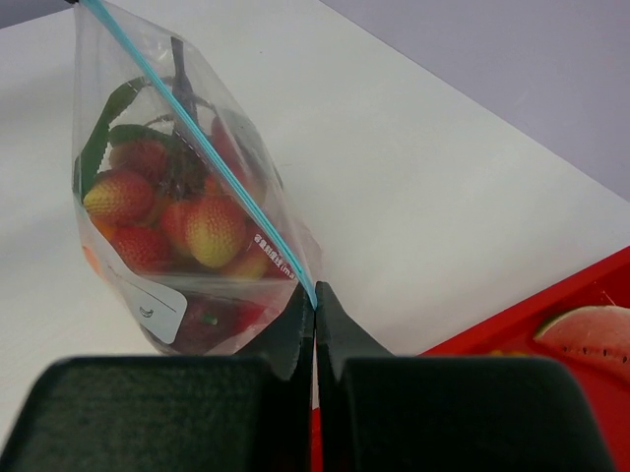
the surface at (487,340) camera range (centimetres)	31.0
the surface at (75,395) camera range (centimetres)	3.2
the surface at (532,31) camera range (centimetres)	47.1
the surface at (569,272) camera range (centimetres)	43.6
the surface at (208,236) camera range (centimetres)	22.2
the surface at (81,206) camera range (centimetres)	22.8
